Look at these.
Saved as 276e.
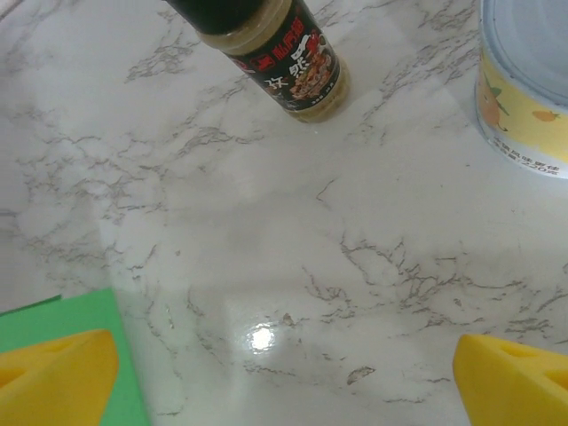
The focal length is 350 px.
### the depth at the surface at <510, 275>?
Roughly 138mm.

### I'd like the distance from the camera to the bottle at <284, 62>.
Roughly 139mm.

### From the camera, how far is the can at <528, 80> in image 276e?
Roughly 92mm.

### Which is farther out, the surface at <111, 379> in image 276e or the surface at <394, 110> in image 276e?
The surface at <394, 110> in image 276e.

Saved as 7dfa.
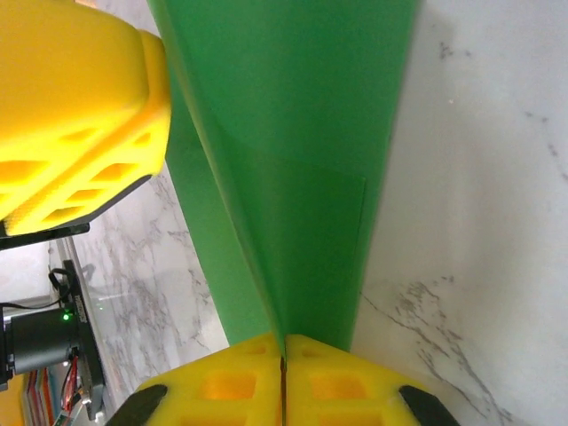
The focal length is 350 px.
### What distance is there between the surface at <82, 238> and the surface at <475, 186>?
Roughly 418mm.

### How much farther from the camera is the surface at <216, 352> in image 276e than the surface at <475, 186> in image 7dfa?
135mm.

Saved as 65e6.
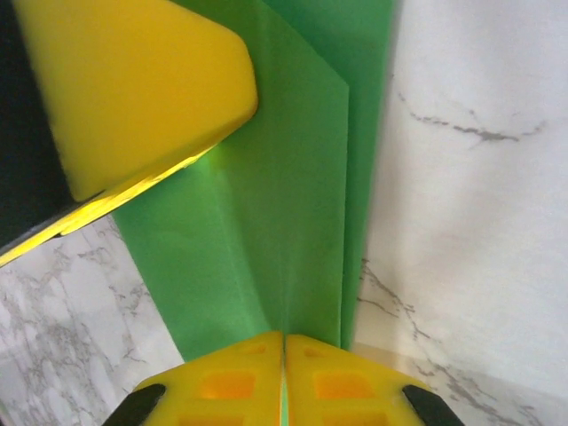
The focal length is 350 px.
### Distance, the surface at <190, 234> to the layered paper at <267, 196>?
Roughly 36mm.

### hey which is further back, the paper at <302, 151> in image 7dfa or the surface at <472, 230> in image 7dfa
The paper at <302, 151> in image 7dfa.

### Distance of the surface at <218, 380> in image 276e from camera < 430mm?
Yep.

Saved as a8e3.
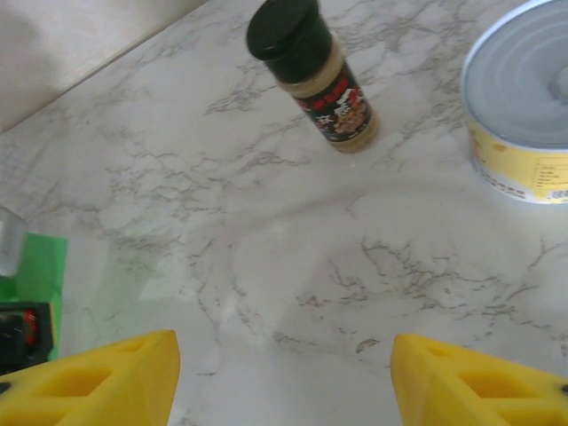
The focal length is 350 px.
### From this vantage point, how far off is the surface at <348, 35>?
Roughly 283mm.

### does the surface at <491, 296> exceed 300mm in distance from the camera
Nope.

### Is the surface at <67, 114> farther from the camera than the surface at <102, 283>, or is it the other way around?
The surface at <67, 114>.

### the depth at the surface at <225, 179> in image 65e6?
Roughly 99mm.

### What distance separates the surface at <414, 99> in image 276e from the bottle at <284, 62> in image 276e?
Roughly 68mm.

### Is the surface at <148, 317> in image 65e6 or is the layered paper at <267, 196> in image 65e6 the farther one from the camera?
The surface at <148, 317> in image 65e6.

